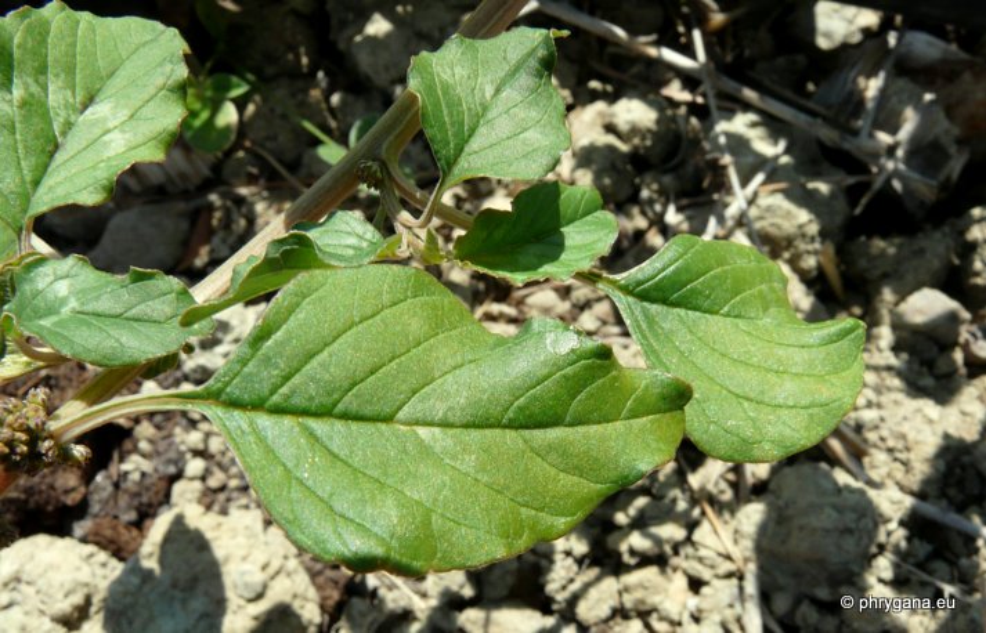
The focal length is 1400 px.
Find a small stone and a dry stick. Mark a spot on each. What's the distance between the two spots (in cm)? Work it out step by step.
Small stone: pixel (931, 315), depth ≈ 18.2 cm
Dry stick: pixel (722, 137), depth ≈ 19.2 cm
Difference in the image plane ≈ 3.5 cm
Depth difference = 19.2 − 18.2 = 1.0 cm
Straight-line distance = √(difference in the image plane² + depth difference²) = √(3.5² + 1.0²) = 3.6 cm
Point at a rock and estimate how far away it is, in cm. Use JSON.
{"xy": [794, 202], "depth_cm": 18.7}
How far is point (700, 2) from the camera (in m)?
0.196
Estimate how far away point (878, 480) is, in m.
0.176
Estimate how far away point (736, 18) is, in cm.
19.6
